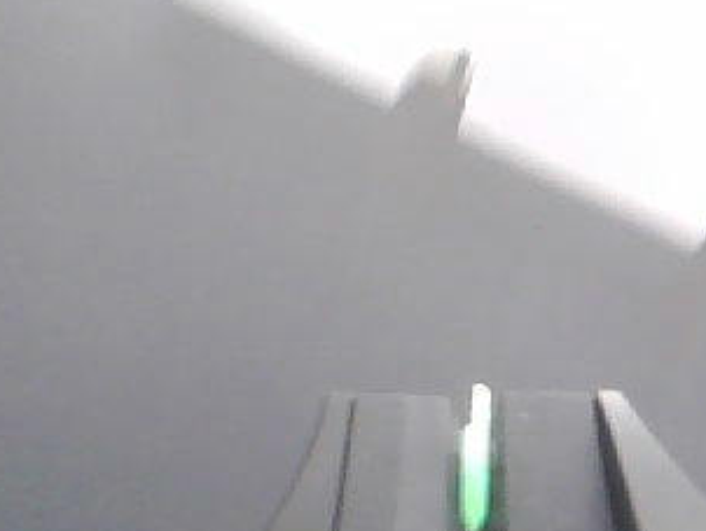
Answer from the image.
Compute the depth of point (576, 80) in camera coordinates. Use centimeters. 49.8 cm
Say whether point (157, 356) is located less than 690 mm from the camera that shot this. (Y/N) Y
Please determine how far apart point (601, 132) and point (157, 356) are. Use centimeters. 23.0 cm
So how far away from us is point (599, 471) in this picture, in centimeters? 10.7 cm
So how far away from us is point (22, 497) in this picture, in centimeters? 31.9 cm
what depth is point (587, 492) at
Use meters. 0.104 m
